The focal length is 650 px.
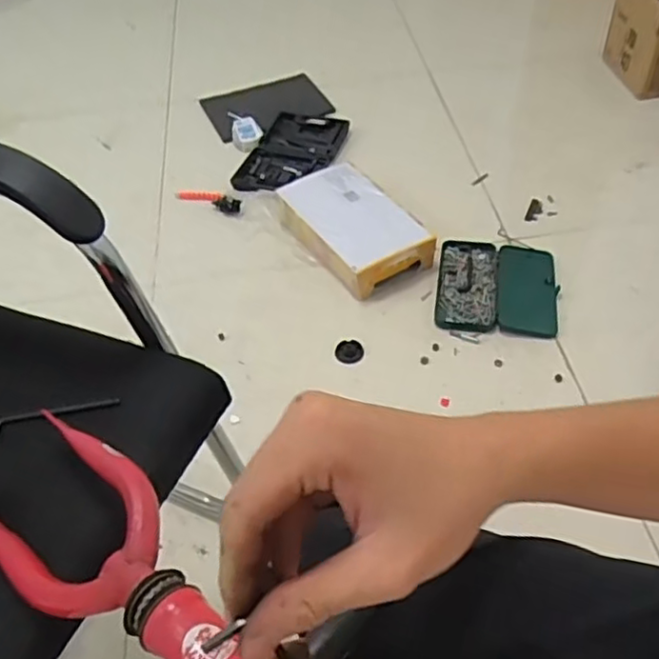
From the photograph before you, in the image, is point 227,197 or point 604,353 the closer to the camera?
point 604,353

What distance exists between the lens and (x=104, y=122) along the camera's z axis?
181.2 cm

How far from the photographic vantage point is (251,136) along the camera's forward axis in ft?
5.617

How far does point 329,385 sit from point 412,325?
208 millimetres

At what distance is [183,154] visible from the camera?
1716 millimetres

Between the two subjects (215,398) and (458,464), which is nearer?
(458,464)

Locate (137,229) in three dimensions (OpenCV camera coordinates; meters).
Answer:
(-0.449, -0.235, 1.541)

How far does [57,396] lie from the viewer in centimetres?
64.3

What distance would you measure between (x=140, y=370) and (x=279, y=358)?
0.624 meters

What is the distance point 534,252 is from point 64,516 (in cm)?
113.4

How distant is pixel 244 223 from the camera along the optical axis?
1513 millimetres

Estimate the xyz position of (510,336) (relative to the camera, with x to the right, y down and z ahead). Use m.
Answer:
(0.359, 0.014, 1.269)

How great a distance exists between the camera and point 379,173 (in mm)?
1662

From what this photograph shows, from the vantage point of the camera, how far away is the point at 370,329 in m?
1.291

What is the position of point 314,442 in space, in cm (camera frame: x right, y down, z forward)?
(-0.5, 4.0, 22.7)

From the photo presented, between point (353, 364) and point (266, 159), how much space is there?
2.276 feet

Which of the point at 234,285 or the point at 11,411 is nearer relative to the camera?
the point at 11,411

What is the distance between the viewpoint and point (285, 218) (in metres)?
1.481

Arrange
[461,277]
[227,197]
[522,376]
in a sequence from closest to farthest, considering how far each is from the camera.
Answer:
[522,376]
[461,277]
[227,197]

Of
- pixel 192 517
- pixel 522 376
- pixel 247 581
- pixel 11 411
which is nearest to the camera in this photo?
pixel 247 581

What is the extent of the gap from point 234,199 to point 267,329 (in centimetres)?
38.5

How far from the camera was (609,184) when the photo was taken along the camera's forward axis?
5.209 feet

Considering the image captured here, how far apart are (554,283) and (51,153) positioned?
128.2cm
